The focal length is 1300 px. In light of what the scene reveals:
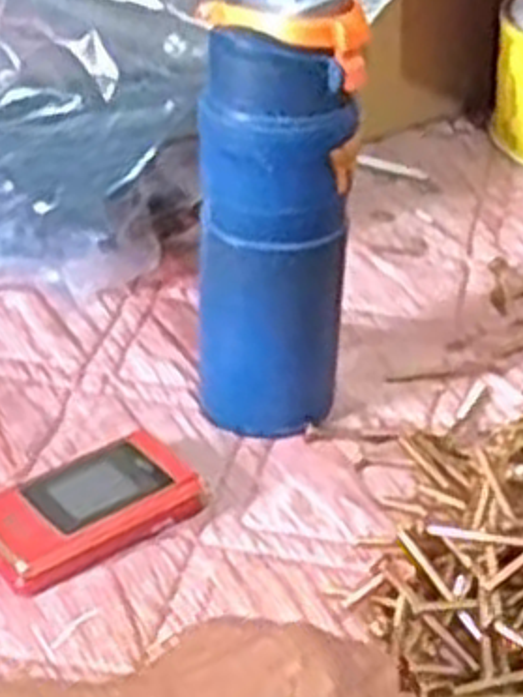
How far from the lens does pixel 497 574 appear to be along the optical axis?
1.817 feet

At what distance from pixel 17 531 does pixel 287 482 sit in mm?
140

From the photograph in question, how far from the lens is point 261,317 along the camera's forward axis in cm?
65.1

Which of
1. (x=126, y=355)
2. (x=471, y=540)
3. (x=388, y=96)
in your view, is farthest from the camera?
(x=388, y=96)

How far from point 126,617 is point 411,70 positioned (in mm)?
541

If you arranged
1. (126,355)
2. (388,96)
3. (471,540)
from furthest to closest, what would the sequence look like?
(388,96) > (126,355) > (471,540)

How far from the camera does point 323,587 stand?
58.2 cm

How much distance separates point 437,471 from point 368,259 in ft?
0.719

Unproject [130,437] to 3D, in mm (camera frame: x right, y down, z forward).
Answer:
(-65, 44, 646)

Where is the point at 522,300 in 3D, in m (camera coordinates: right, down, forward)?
(0.162, -0.030, 0.797)

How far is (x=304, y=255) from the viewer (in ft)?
2.083

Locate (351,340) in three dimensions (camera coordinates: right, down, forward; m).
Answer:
(0.053, -0.005, 0.764)

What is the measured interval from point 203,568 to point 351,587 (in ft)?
0.227

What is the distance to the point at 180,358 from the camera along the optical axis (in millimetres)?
735

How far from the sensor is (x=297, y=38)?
1.877 ft

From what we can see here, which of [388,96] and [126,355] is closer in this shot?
[126,355]

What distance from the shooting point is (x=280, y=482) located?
651 mm

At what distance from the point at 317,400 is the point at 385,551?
0.415ft

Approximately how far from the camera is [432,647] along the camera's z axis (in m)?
0.544

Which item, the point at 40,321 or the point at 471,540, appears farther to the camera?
the point at 40,321

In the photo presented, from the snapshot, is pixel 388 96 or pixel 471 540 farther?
pixel 388 96

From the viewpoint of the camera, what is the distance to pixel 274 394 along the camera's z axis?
673mm

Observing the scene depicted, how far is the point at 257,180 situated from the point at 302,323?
8.3cm
